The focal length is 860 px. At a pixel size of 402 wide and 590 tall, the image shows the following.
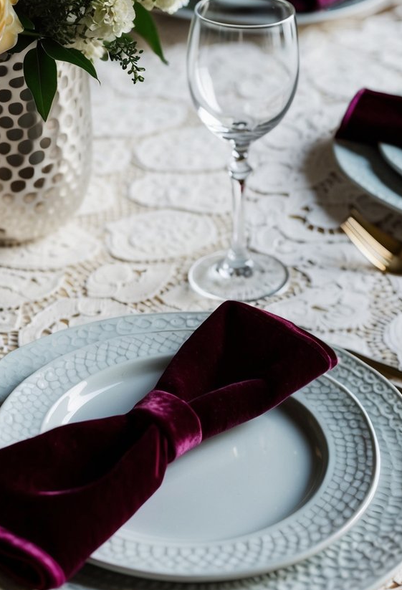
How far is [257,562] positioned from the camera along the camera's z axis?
47 cm

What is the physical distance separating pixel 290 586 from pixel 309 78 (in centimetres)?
84

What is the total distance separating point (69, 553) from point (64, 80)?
1.49 ft

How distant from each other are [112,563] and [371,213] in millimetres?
536

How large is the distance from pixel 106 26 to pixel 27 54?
0.07 meters

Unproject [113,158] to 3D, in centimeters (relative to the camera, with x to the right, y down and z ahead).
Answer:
(-10, -16, 100)

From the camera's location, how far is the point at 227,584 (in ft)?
1.55

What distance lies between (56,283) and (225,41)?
0.88ft

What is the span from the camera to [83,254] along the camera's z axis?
0.83m

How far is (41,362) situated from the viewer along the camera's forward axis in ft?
2.11

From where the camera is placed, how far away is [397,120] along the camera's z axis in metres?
0.93

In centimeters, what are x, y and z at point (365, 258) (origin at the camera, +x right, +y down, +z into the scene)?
(16, -4, 83)

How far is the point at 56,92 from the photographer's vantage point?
727mm

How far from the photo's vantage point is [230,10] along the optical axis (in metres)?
0.87

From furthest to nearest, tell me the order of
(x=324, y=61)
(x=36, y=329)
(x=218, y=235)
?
(x=324, y=61)
(x=218, y=235)
(x=36, y=329)

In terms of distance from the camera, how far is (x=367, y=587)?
1.51ft

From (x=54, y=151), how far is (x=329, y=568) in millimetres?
468

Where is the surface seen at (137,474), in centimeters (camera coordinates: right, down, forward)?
(-4, 10, 50)

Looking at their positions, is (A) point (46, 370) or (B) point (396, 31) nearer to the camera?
(A) point (46, 370)

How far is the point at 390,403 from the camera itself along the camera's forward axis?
0.60m

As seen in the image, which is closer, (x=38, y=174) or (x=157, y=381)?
(x=157, y=381)

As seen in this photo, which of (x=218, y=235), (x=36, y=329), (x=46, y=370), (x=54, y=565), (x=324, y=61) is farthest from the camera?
(x=324, y=61)

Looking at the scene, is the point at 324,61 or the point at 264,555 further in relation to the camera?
the point at 324,61
